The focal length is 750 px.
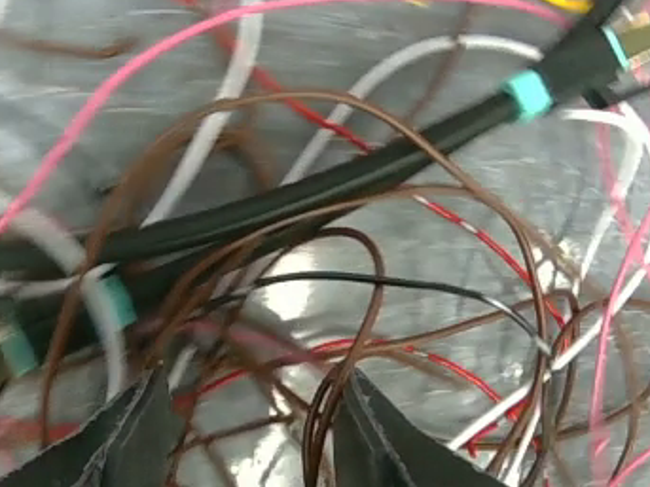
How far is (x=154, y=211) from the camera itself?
6.09 inches

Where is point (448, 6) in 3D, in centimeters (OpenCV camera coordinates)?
(2.7, -5.3, 17.5)

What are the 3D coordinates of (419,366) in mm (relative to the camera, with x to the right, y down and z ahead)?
(22, 30, 179)

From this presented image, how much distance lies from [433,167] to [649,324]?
0.248 feet

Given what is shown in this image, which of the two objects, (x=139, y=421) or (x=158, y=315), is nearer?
(x=139, y=421)

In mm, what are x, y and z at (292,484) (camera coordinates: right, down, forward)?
(-8, 57, 172)

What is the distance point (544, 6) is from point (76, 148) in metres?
0.113

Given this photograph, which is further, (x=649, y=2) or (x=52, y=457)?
(x=649, y=2)

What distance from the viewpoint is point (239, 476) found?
0.168 metres

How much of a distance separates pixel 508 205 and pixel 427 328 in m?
0.036

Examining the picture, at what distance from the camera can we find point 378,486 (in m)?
0.088

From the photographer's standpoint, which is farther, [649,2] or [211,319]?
[649,2]

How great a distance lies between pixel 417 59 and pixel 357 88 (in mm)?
16

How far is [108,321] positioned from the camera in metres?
0.140

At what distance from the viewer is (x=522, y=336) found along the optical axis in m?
0.186

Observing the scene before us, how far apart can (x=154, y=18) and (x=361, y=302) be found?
0.251ft

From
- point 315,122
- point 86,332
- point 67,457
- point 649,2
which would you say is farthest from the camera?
point 649,2

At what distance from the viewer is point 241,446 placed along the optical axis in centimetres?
16.7

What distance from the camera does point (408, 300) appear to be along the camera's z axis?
0.176m

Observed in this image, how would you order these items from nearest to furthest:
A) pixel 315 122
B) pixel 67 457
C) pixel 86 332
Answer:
pixel 67 457
pixel 86 332
pixel 315 122

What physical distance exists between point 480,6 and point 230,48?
0.060m

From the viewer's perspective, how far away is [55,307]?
13.7cm

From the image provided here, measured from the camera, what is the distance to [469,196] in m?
0.176
